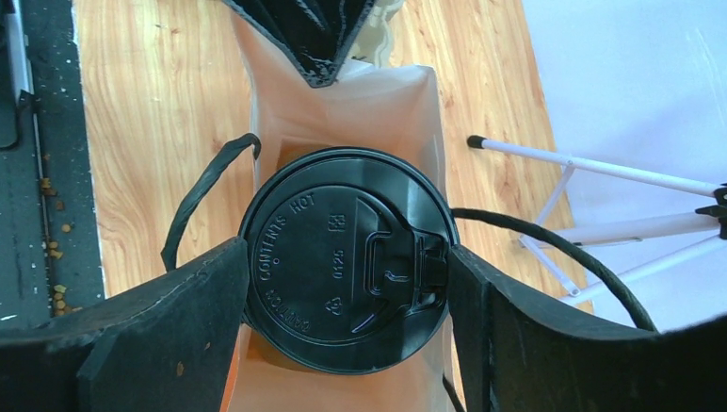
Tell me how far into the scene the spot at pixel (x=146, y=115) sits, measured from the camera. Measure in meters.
Roughly 0.396 meters from the viewpoint.
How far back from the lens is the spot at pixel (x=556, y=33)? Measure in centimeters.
It's about 70.4 centimeters away.
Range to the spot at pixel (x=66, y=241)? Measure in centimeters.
Roughly 36.1 centimeters.
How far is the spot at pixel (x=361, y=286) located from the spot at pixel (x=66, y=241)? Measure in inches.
13.5 inches
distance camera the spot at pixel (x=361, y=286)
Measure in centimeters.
It's about 14.8 centimeters away.
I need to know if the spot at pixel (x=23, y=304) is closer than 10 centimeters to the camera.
nope
